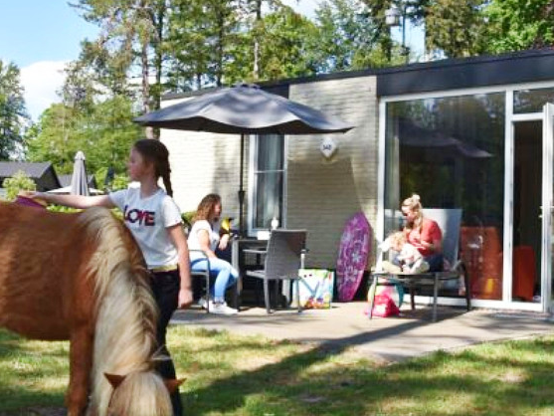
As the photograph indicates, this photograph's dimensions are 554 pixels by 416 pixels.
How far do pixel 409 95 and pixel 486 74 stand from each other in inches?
44.4

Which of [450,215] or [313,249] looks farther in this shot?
[313,249]

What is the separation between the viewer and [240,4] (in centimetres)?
3370

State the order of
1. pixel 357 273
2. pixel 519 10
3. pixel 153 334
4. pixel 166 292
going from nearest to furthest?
pixel 153 334, pixel 166 292, pixel 357 273, pixel 519 10

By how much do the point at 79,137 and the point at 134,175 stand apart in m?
48.3

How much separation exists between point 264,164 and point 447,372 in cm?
676

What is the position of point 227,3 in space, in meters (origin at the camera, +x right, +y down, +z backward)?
(-2.02, -8.27, -33.31)

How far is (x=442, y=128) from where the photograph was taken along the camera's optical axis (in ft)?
33.4

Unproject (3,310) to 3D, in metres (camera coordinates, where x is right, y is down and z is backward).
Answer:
(-1.31, 0.49, -3.87)

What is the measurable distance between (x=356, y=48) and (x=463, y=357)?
4084cm

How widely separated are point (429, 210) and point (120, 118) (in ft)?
96.9

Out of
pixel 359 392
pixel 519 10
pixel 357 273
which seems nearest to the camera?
pixel 359 392

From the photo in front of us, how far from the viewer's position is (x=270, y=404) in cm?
474

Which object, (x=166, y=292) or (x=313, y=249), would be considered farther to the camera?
(x=313, y=249)

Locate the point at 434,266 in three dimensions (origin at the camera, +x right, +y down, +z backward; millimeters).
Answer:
(1665, 618, -8667)

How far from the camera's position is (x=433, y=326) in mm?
7906

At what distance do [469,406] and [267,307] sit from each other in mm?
4201

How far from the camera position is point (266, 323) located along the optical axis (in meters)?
7.95

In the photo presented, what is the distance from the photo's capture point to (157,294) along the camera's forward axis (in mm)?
4202

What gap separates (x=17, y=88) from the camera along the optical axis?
255 ft

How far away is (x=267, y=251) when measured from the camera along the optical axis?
8.69m

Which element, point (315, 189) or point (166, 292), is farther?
point (315, 189)

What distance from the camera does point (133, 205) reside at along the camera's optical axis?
4.17m
